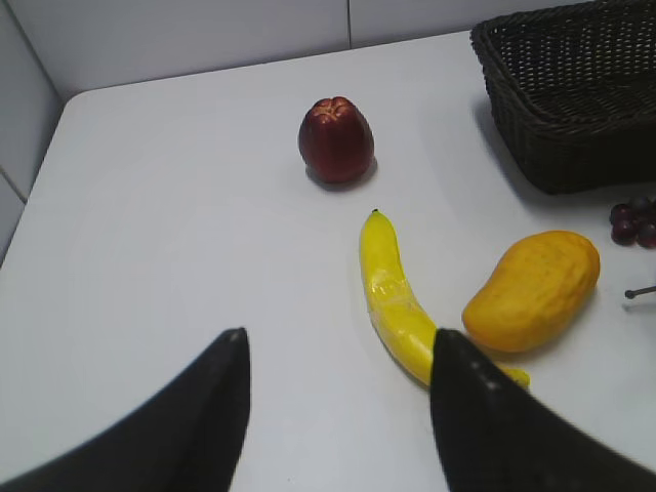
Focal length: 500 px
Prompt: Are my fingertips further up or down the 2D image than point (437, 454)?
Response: Up.

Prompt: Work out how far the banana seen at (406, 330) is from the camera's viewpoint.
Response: About 36.5 cm.

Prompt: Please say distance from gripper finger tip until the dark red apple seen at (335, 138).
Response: About 37.5 cm.

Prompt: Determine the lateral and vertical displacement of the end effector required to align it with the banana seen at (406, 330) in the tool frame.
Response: 5.3 cm to the right / 12.7 cm down.

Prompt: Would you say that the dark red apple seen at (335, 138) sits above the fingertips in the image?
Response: Yes.

